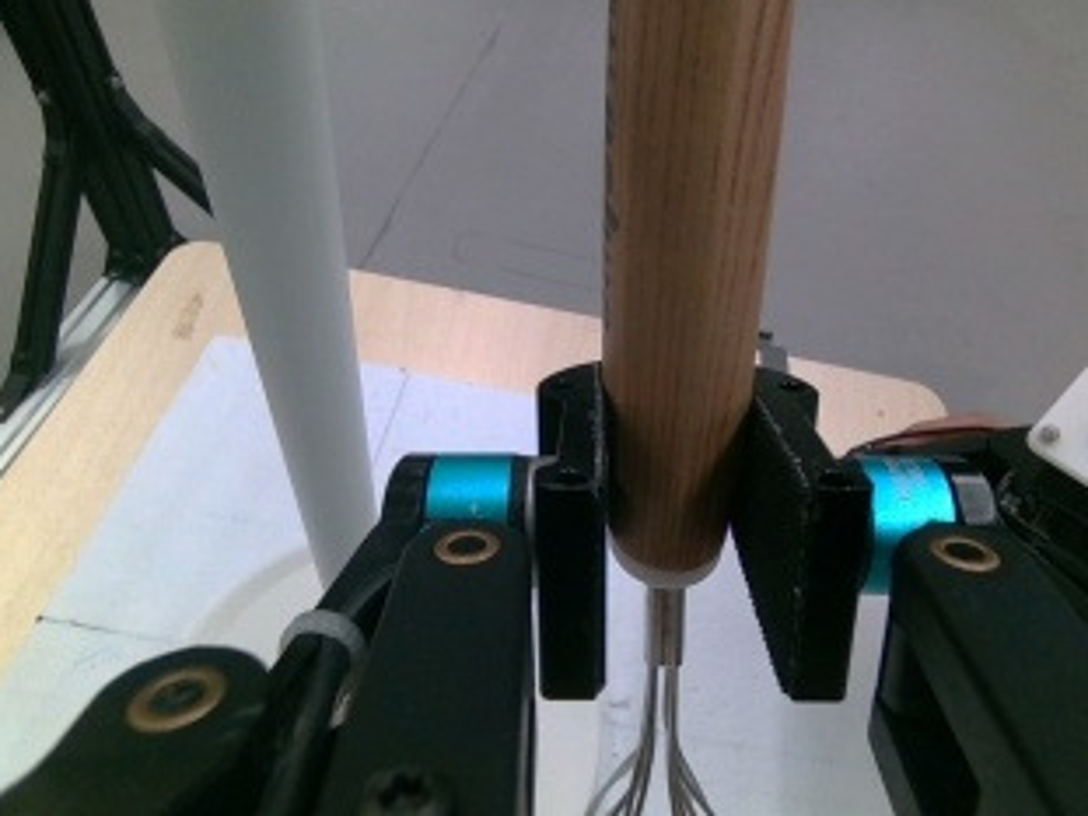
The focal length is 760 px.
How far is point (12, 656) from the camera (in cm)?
37.6
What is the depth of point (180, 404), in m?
0.456
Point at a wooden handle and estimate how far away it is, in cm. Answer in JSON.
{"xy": [697, 26], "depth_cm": 7.9}
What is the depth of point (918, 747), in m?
0.071
